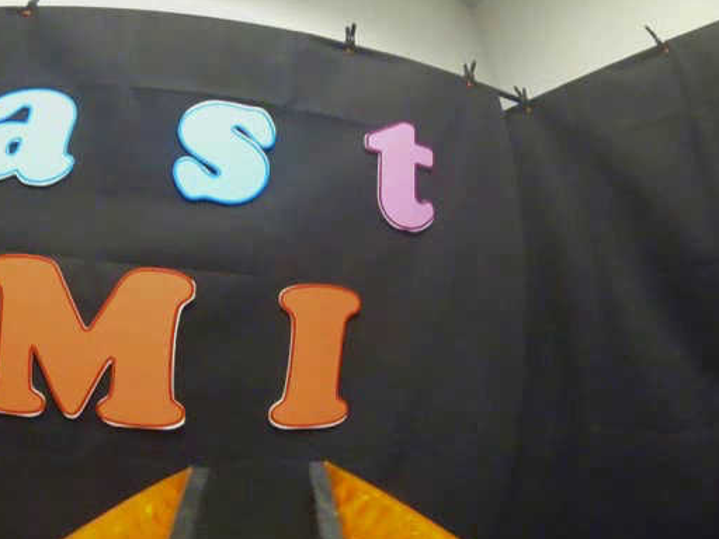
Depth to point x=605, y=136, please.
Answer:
It's 82 cm away.
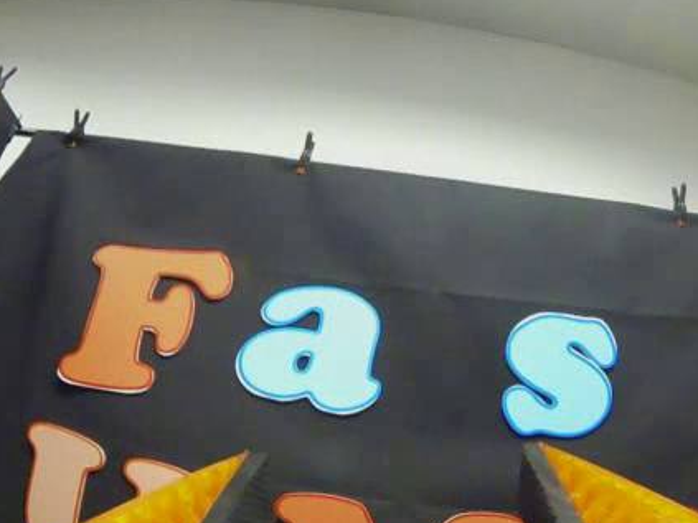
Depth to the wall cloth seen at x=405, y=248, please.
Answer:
It's 81 cm away.
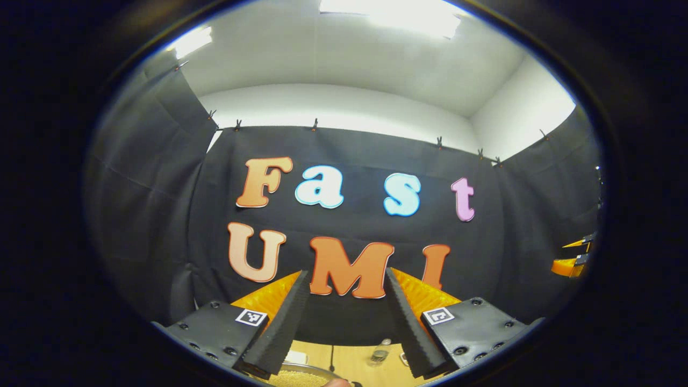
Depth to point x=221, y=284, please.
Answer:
It's 59 cm away.
